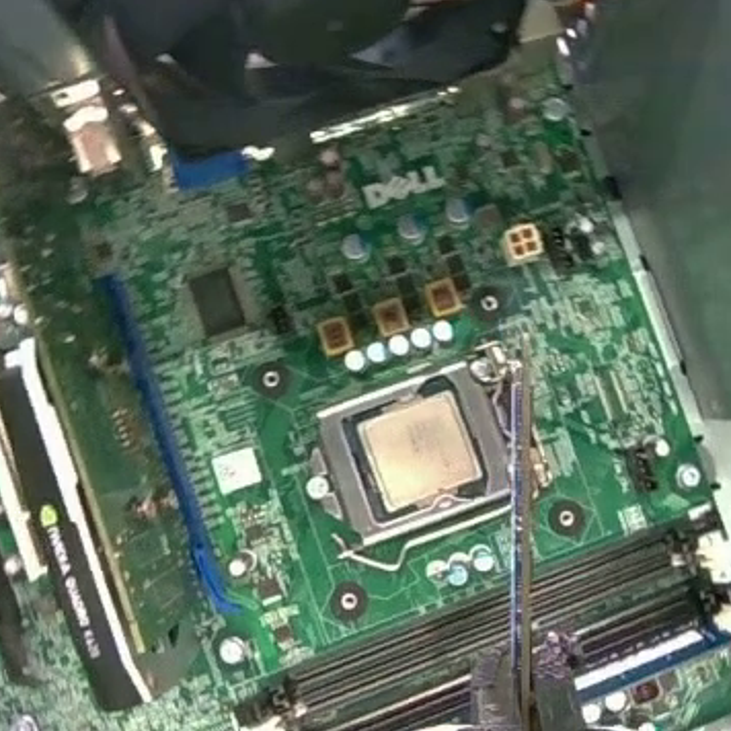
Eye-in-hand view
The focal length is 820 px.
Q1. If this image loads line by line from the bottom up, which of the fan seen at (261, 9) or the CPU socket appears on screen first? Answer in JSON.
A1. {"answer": "the CPU socket"}

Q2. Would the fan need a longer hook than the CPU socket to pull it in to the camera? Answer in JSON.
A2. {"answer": "no"}

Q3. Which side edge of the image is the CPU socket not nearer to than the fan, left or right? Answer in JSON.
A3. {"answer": "left"}

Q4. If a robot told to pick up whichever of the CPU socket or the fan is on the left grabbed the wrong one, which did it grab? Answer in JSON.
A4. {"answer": "the CPU socket"}

